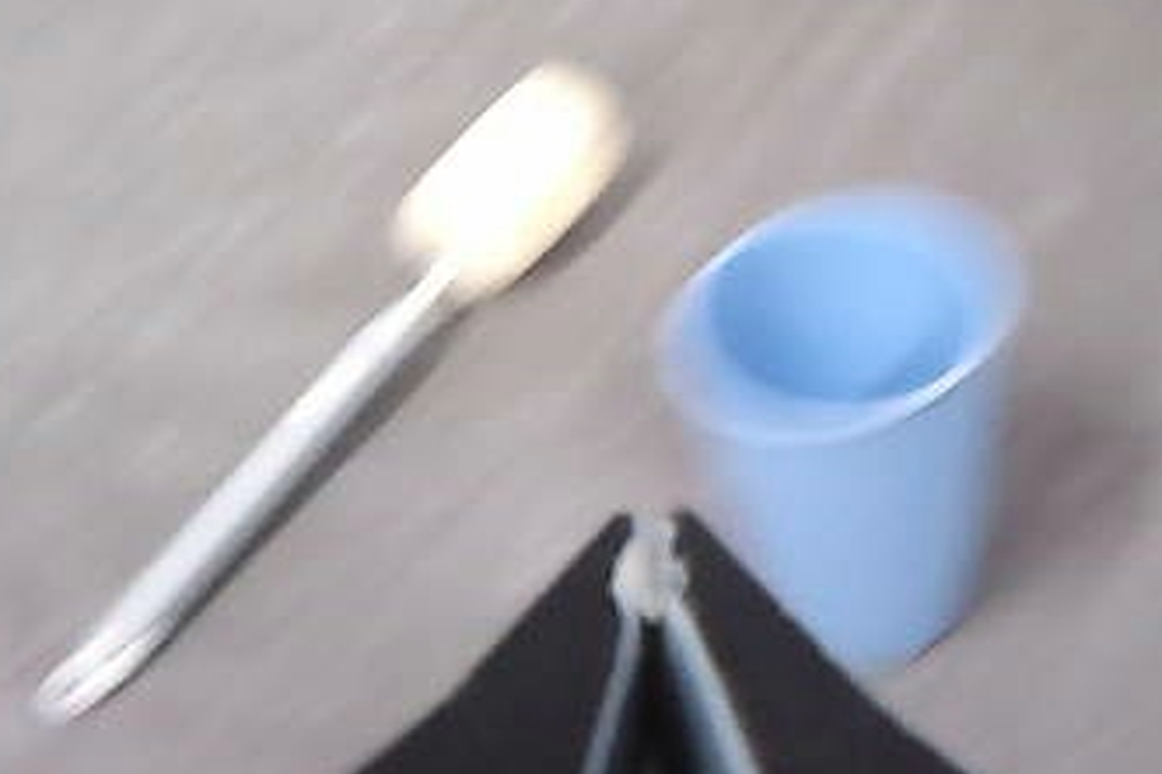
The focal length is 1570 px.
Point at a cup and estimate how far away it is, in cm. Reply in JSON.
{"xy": [831, 358], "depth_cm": 44.0}
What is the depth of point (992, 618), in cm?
44.4
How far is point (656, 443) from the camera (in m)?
0.52
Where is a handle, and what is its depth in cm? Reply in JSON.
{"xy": [232, 516], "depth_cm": 51.0}
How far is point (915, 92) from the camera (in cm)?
64.8
